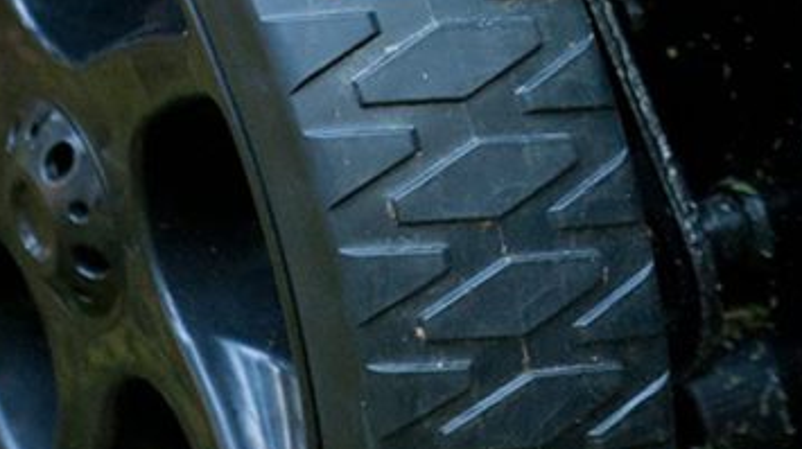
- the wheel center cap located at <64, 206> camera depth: 79.0 centimetres
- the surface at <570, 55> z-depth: 73.1 centimetres
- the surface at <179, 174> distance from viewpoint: 78.7 centimetres
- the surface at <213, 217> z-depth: 79.0 centimetres
